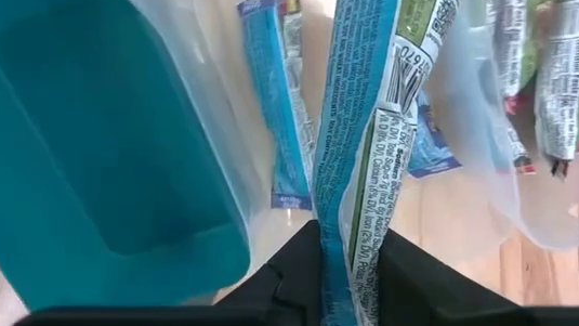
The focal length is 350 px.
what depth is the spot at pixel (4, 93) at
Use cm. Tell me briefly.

Roughly 22.7 cm from the viewpoint.

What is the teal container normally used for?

Holding or storing small items

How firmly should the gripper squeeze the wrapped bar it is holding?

Gently, to avoid crushing it

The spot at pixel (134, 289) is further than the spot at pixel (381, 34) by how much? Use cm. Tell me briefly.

Close to 13.7 cm.

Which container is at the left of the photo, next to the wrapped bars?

An empty teal bin

